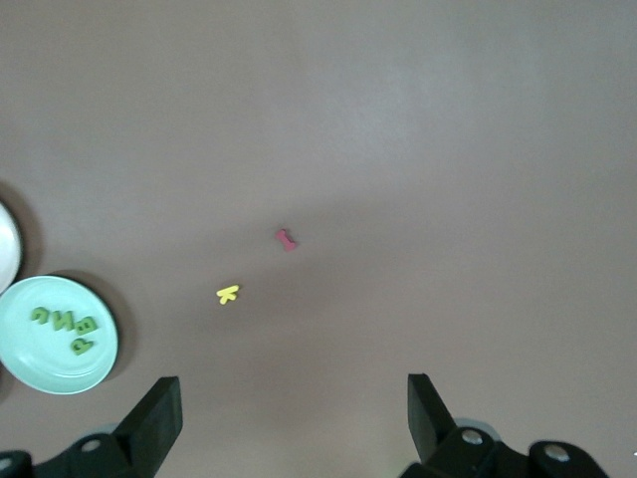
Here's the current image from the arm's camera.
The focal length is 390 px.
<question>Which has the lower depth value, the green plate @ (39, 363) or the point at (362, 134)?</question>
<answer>the point at (362, 134)</answer>
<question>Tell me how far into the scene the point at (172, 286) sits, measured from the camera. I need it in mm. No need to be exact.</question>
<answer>596 mm</answer>
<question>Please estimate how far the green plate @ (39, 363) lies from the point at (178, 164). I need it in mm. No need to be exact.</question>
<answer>407 mm</answer>
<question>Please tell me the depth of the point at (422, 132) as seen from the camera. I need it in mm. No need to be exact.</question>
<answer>533 mm</answer>
